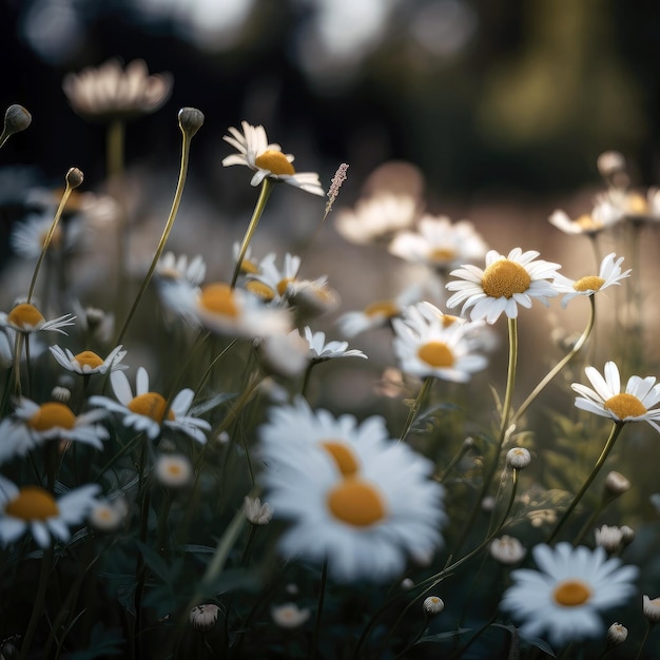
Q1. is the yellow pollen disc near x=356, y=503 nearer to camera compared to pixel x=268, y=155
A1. yep

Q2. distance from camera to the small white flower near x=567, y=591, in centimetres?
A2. The small white flower near x=567, y=591 sits about 34.0 centimetres away.

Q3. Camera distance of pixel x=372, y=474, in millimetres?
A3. Pixel x=372, y=474 sits about 318 millimetres away.

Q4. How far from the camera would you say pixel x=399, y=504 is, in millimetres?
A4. Close to 308 millimetres.

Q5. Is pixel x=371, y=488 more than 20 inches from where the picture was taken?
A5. nope

